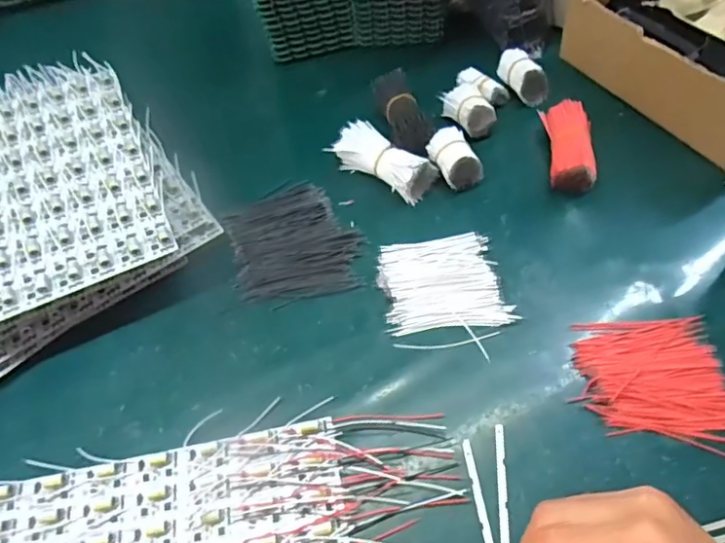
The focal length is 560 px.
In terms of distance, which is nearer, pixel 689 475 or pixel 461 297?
pixel 689 475

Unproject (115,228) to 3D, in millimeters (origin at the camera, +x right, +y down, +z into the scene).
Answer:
(-190, -34, 443)

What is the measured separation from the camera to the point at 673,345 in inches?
15.39

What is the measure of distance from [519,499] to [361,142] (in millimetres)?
329

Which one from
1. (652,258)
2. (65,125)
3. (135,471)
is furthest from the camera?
(65,125)

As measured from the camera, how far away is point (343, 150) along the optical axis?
521 millimetres

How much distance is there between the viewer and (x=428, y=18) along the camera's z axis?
1.948 ft

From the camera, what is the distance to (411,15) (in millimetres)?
592

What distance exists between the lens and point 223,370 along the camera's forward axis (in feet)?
1.42

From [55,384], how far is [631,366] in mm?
430

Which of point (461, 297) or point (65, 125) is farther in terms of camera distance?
point (65, 125)

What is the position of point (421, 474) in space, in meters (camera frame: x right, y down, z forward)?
(0.040, 0.137, 0.372)

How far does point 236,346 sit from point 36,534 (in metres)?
0.17

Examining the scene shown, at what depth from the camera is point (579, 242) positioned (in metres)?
0.46

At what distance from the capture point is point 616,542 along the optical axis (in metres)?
0.23

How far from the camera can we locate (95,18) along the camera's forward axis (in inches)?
30.14

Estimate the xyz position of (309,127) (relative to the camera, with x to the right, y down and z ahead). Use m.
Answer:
(-0.054, -0.147, 0.572)

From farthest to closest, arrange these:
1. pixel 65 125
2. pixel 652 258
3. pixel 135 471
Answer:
pixel 65 125
pixel 652 258
pixel 135 471

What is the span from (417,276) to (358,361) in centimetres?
8.4

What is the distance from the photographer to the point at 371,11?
589 mm

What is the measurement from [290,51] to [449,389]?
0.42 meters

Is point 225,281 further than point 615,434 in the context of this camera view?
Yes

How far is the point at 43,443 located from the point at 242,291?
0.17 metres
